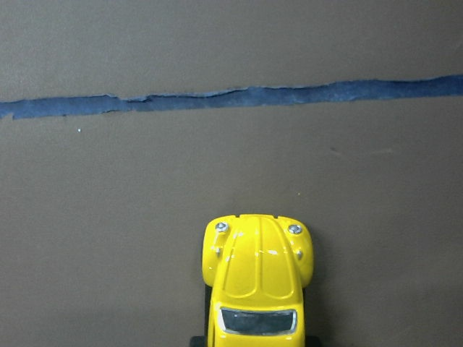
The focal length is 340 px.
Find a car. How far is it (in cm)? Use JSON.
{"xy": [257, 256], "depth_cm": 12.5}
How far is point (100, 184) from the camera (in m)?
0.164
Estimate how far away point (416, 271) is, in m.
0.157
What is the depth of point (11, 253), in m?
0.167
